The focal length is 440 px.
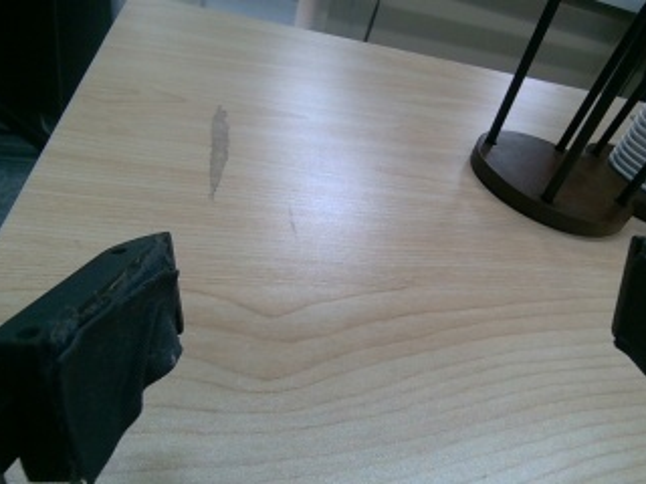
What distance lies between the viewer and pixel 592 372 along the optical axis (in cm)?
16.8

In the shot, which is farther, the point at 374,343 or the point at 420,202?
the point at 420,202

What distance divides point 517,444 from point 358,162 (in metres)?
0.168

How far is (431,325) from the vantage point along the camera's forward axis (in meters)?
0.169

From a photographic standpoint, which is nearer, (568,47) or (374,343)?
(374,343)

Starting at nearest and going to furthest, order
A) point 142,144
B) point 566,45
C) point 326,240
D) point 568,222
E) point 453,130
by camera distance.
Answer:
point 326,240 → point 142,144 → point 568,222 → point 453,130 → point 566,45

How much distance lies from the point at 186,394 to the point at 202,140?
14.7cm

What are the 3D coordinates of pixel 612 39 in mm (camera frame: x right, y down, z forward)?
(1130, -792, 1624)

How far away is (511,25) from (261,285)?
1.739 m

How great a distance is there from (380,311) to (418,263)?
3.9 cm

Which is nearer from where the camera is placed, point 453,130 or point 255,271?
point 255,271

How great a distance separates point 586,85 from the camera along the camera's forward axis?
5.761ft

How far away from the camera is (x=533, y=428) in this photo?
0.143m

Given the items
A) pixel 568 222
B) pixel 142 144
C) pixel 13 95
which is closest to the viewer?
pixel 142 144

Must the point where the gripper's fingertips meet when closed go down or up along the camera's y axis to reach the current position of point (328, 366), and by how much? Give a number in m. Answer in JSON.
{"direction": "down", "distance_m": 0.034}

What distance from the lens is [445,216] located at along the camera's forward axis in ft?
0.760

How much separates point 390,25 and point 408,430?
1578 millimetres

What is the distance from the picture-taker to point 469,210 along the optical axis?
24.2 centimetres

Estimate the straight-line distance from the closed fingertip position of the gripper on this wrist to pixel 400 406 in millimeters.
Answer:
54

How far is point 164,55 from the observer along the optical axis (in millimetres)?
307

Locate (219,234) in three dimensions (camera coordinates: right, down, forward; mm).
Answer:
(-42, -3, 183)

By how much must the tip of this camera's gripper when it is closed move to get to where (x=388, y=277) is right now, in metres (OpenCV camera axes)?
(0.011, 0.008, 0.073)

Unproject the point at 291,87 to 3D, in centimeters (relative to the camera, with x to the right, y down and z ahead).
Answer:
(-2.2, -11.0, 31.5)

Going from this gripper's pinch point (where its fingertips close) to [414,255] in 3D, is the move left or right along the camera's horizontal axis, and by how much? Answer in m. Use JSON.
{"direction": "right", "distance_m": 0.026}

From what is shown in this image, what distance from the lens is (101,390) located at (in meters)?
0.066

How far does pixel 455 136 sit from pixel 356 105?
0.250 feet

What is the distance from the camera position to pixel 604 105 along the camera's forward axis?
21.1 centimetres
